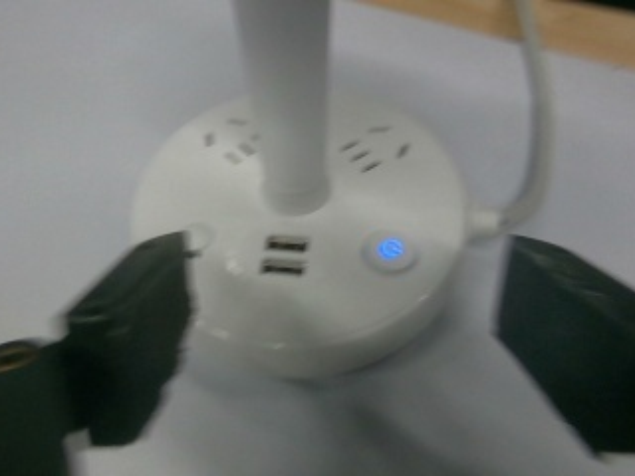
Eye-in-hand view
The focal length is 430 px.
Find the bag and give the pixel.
I don't see the bag anywhere in the frame.
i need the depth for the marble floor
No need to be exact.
I'd need a view that shows the marble floor, and this one doesn't.
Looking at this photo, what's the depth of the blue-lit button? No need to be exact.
14 cm
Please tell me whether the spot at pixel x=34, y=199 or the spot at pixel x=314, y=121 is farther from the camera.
the spot at pixel x=34, y=199
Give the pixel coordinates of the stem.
x=284, y=98
